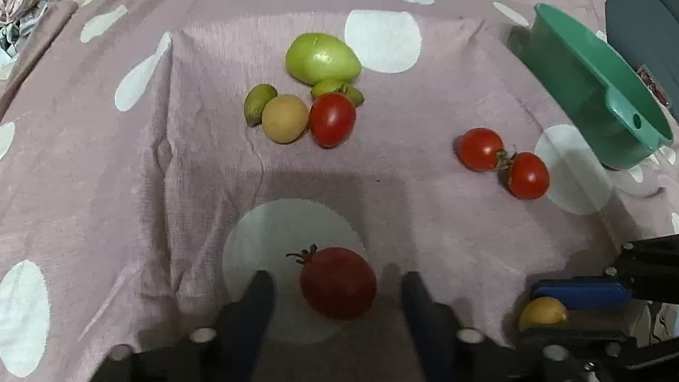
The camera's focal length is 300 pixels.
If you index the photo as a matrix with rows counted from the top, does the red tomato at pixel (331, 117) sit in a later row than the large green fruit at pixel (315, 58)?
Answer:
yes
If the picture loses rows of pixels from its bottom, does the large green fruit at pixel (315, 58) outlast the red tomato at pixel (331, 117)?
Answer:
yes
